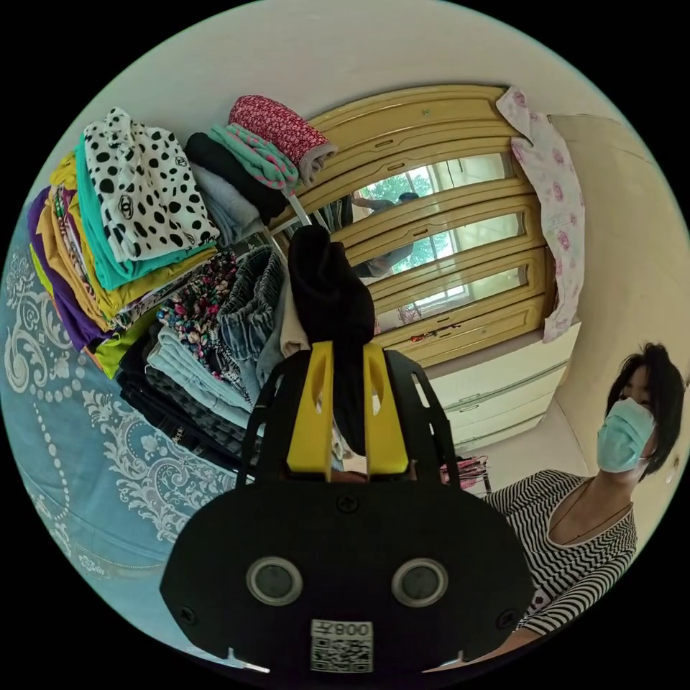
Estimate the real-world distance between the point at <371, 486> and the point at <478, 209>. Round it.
About 96 cm.
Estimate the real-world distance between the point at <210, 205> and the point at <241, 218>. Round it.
About 7 cm.
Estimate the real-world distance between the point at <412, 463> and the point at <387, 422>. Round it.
About 2 cm.
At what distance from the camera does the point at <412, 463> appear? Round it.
About 6 cm.
